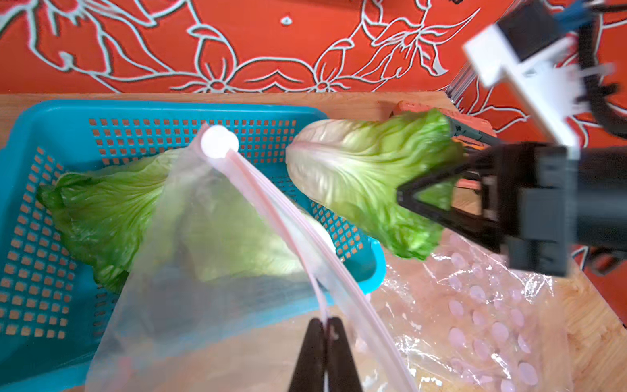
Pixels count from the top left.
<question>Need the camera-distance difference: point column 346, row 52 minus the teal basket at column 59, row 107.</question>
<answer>about 27.5 centimeters</answer>
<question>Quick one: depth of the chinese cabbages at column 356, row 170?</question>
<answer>about 23.4 centimeters</answer>
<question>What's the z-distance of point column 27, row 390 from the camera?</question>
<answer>about 19.4 centimeters</answer>
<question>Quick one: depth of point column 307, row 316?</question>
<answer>about 33.1 centimeters</answer>
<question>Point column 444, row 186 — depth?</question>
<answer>about 20.7 centimeters</answer>
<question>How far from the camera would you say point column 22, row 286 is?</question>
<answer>about 24.1 centimeters</answer>
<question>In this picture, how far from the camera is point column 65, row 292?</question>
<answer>about 28.9 centimeters</answer>
